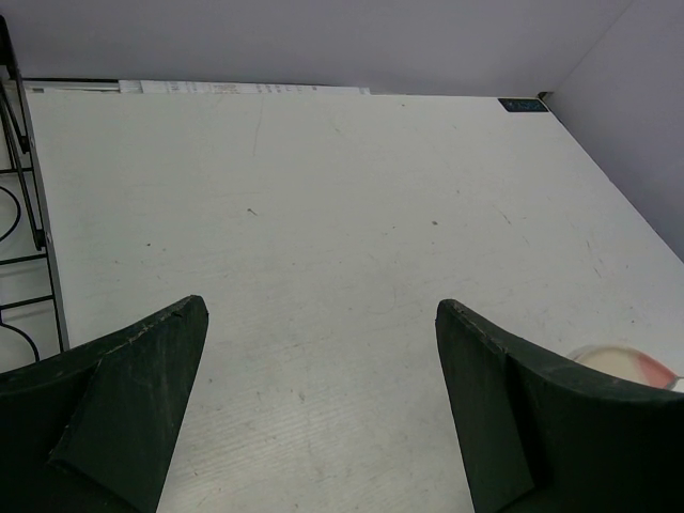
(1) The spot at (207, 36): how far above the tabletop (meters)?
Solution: 0.042 m
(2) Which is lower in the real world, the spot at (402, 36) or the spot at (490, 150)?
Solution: The spot at (490, 150)
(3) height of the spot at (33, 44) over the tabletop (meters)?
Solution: 0.019 m
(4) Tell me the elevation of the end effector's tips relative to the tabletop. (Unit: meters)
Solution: 0.188 m
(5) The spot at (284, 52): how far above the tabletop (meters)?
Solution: 0.030 m
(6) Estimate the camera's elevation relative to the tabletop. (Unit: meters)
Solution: 0.316 m
